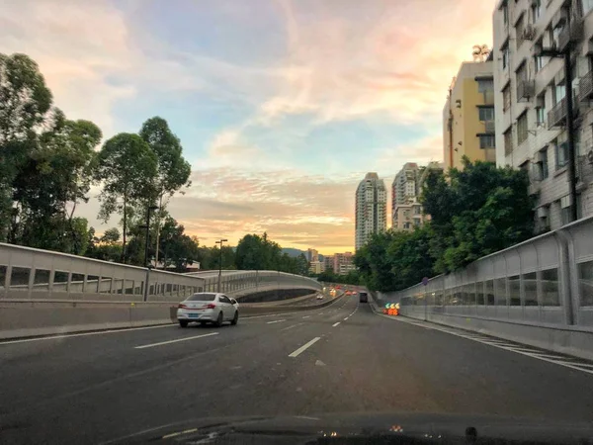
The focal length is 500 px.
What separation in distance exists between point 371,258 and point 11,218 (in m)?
49.6

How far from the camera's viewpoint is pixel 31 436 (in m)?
4.55

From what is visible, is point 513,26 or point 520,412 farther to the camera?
point 513,26

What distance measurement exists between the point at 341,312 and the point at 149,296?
1165 inches

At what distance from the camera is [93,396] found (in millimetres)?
6312

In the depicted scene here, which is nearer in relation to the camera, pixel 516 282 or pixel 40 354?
pixel 40 354

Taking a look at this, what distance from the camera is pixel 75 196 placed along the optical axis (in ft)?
119

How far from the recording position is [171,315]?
22.9m

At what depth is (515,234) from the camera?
89.7 ft

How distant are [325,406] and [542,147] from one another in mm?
26606

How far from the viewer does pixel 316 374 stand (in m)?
8.43

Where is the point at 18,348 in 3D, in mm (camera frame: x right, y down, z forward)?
(-5987, 2712, 10867)

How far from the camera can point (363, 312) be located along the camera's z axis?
6194 cm

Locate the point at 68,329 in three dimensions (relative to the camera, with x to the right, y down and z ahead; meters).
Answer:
(-6.88, 3.24, 15.25)

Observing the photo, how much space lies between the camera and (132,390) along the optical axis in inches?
264

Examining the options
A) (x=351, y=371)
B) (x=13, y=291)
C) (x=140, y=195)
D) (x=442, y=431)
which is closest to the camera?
(x=442, y=431)

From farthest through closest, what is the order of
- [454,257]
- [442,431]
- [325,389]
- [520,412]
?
[454,257], [325,389], [520,412], [442,431]

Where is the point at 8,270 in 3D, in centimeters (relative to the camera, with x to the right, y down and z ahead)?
(-973, 162, 1706)

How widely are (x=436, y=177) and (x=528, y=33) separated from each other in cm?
977

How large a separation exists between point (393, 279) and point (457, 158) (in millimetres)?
21282

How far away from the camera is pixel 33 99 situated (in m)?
29.2

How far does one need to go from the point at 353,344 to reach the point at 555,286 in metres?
6.62

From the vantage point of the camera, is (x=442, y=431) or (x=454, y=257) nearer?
(x=442, y=431)
